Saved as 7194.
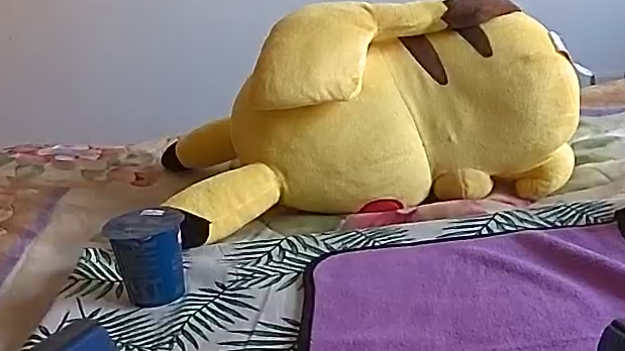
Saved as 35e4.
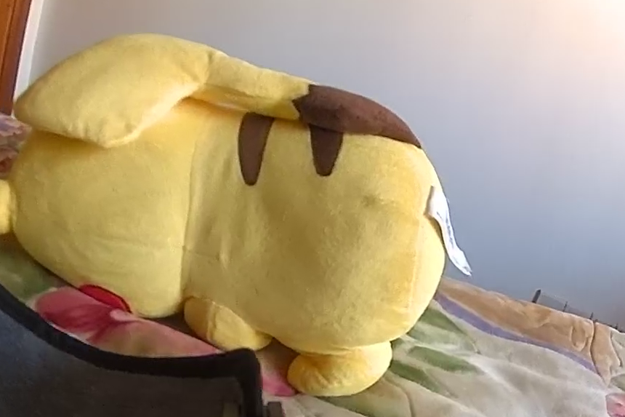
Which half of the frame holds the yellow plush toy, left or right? Left.
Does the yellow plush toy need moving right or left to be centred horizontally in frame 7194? Left.
